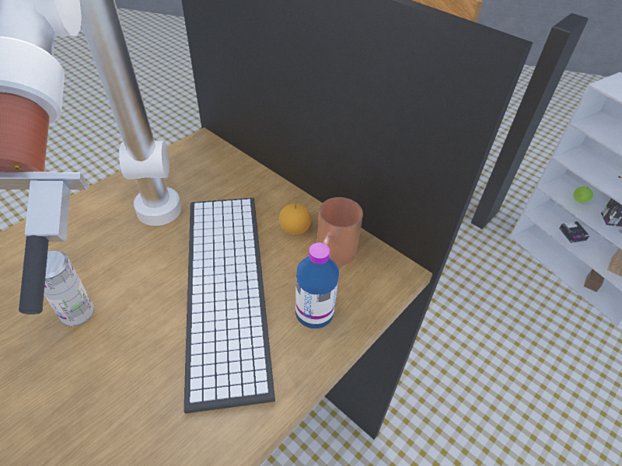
### What depth would a depth sensor at the camera report for the can at (66,290)?
Options: 697 mm | 1174 mm
697 mm

### Please report the distance between the lens and the keyboard at (225,310).
Options: 775 mm | 456 mm
775 mm

### With the bottle at (316,287) as zero, what's the depth of the mug at (340,236)?
Options: 73 mm | 117 mm
117 mm

### What depth does the camera see pixel (26,111) at?
Options: 40 mm | 85 mm | 375 mm | 179 mm
375 mm

